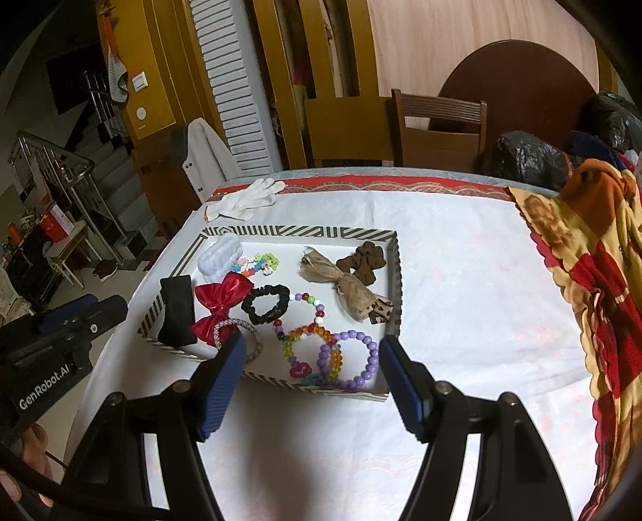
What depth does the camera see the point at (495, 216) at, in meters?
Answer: 0.377
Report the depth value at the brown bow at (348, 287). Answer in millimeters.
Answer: 281
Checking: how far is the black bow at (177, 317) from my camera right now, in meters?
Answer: 0.289
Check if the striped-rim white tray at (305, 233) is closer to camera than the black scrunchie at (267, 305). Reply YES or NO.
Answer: NO
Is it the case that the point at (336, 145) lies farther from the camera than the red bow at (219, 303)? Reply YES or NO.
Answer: YES
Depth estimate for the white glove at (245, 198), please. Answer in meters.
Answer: 0.512
